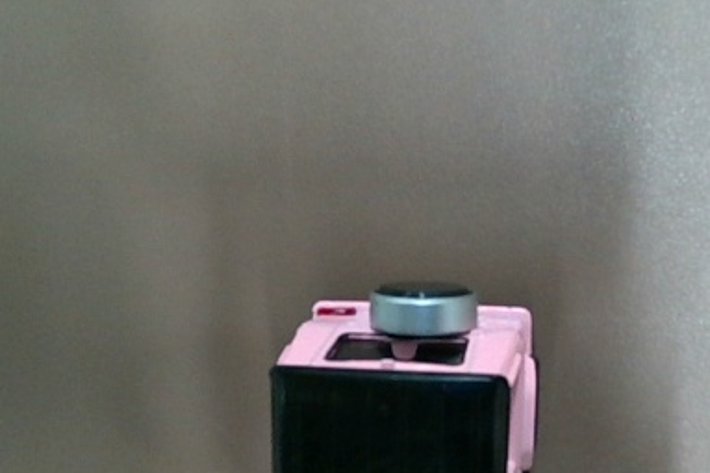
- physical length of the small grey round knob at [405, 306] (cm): 1.9
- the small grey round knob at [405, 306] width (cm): 1.0
